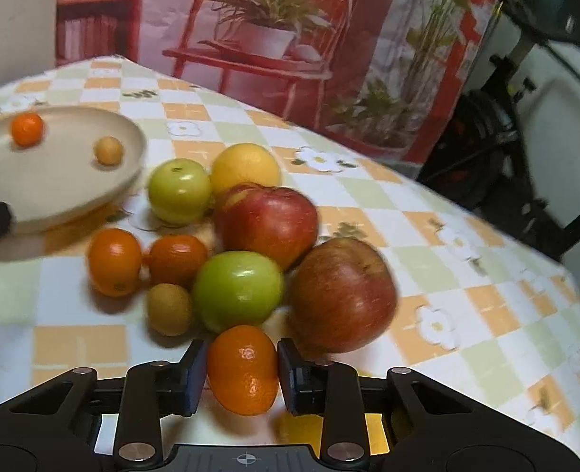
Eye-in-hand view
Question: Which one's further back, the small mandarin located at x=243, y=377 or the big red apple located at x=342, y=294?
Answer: big red apple

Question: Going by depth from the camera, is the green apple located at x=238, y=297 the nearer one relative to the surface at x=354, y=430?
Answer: no

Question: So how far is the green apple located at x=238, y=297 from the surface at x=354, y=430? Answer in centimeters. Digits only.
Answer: 11.6

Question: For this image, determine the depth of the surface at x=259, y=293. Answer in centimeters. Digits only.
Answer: 17.4

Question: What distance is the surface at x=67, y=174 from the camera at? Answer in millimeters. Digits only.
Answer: 252

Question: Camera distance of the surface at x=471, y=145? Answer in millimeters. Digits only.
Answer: 1140

